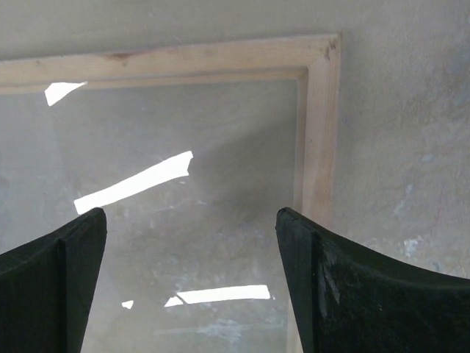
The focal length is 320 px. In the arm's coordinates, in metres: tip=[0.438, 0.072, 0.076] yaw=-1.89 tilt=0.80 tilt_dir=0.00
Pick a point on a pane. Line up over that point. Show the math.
Pane: at (192, 290)
Going straight down, the gripper lands at: (221, 191)
Offset right in the picture ≈ -0.021 m
Offset up in the picture ≈ -0.074 m
Picture right, in the arm's axes = (cos(yaw), sin(yaw)) = (cos(-1.89), sin(-1.89)) = (-0.314, -0.949)
Picture up, in the arm's axes = (-sin(yaw), cos(yaw)) = (0.949, -0.314)
Move = offset right × picture right + offset up × picture up = -0.021 × (-0.314, -0.949) + (-0.074) × (0.949, -0.314) = (-0.064, 0.043) m
Goal = tip + move = (0.438, 0.072) + (-0.064, 0.043) = (0.374, 0.115) m
Distance to move = √((-0.064)² + 0.043²) = 0.077 m
Lined up before the move (within 0.02 m)? 0.077 ≥ 0.02, so no
